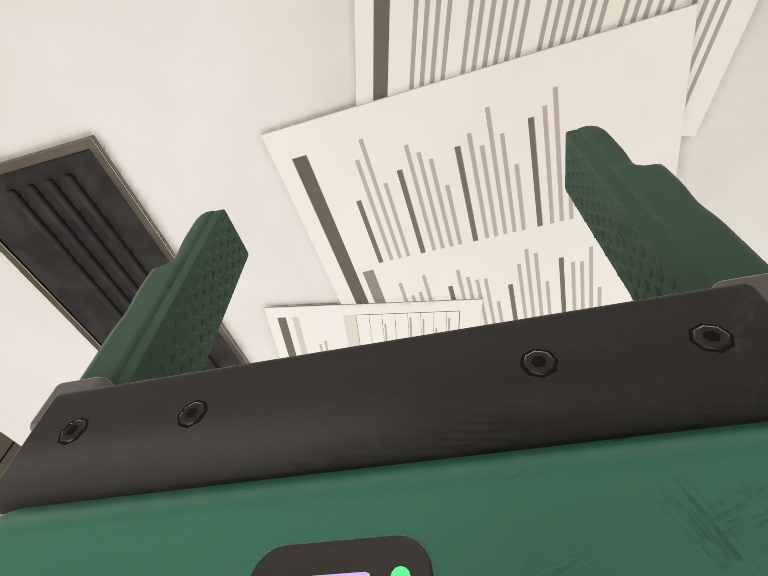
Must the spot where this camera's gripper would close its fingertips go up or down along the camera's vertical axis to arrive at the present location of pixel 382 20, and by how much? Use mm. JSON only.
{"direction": "up", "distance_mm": 257}

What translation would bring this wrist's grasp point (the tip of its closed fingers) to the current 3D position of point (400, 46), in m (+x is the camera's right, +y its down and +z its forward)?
(0.016, -0.237, 0.349)

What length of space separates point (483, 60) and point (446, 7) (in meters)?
0.069

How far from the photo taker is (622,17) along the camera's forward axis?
0.478 metres

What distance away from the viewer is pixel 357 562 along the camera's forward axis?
4.5cm

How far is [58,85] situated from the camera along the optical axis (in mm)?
530

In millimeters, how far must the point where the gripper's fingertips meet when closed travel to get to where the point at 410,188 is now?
469

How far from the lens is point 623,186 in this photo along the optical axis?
0.106 m

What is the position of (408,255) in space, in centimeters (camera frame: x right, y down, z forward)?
(3.7, -4.9, 67.6)

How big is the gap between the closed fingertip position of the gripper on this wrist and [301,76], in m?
0.441

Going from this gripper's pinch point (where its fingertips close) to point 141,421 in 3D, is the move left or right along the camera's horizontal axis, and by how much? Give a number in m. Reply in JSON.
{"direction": "left", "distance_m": 0.039}

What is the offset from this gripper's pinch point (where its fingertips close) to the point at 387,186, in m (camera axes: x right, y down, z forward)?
(0.002, -0.106, 0.454)

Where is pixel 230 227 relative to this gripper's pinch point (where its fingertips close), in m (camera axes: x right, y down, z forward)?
(-0.055, 0.009, 0.005)

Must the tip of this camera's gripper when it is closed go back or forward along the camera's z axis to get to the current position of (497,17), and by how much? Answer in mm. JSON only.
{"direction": "forward", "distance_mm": 330}

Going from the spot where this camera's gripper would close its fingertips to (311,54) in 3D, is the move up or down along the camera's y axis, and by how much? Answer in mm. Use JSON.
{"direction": "up", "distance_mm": 233}

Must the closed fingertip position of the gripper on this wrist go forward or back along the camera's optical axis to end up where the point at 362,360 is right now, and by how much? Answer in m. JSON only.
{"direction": "back", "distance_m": 0.083}

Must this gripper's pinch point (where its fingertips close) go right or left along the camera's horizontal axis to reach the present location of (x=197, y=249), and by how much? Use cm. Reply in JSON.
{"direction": "left", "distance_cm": 5.8}

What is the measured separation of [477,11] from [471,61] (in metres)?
0.048

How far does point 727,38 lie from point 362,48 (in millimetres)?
397

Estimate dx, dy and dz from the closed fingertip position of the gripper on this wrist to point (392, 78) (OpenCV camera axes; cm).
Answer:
(0.7, -21.2, 37.0)
